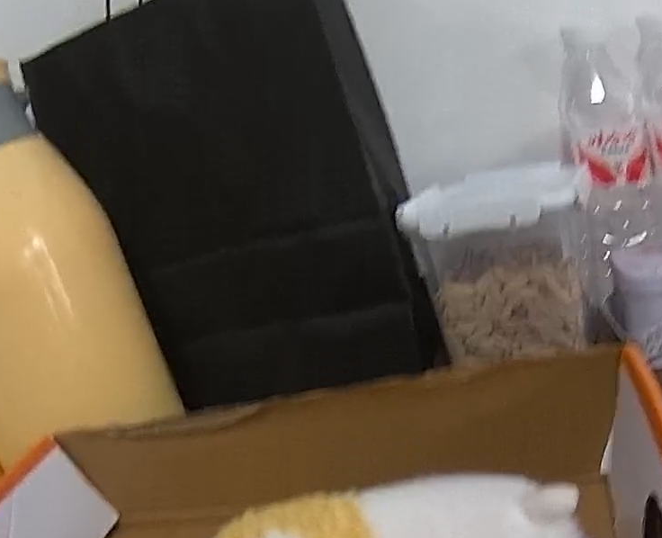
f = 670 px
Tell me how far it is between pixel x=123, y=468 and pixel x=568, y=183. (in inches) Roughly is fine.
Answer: 13
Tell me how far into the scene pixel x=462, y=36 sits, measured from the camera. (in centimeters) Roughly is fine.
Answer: 51
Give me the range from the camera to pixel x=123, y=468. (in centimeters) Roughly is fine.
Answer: 37
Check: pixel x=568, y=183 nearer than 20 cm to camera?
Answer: No
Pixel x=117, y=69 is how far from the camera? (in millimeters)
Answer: 475
